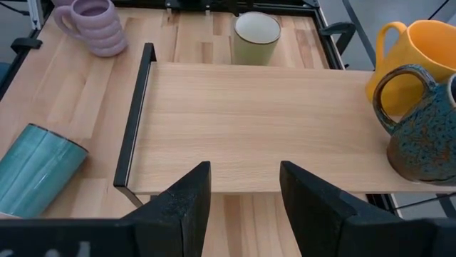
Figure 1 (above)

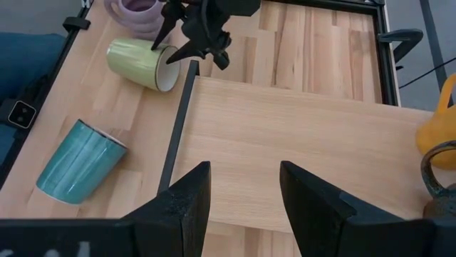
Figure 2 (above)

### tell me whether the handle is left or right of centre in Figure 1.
right

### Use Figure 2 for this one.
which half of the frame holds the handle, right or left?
right

